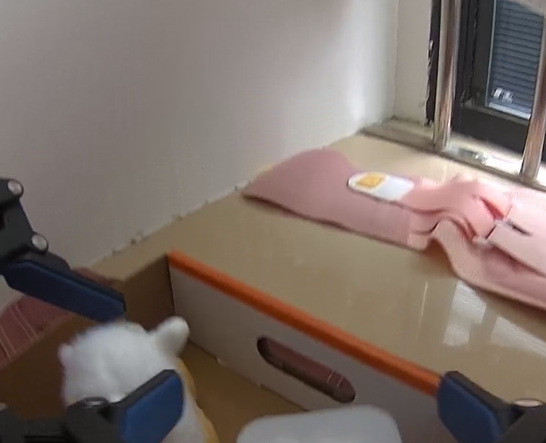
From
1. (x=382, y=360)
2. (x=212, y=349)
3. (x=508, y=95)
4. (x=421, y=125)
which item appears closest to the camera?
(x=382, y=360)

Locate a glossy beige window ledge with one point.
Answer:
(374,267)

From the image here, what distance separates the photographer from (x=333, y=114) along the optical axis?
627 mm

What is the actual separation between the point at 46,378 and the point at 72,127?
221 millimetres

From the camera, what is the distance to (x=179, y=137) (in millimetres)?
460

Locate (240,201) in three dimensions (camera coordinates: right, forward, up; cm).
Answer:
(-3.6, 51.6, 2.2)

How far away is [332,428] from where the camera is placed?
0.543 feet

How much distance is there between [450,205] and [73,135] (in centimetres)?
35.9

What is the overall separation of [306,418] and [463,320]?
0.21 metres

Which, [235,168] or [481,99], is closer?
[235,168]

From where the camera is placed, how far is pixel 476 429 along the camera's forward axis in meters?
0.10

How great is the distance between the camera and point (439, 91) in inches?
22.05

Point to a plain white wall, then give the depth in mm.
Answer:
[78,58], 351 mm

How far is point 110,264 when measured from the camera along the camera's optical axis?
0.43m

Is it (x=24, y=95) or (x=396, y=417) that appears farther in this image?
(x=24, y=95)

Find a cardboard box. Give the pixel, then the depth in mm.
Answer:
[214, 298], 276 mm

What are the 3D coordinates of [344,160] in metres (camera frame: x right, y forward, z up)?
(0.087, 0.562, 0.076)

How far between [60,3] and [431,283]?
38.9 centimetres

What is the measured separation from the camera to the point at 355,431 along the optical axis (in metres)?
0.16

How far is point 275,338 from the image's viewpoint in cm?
25.3
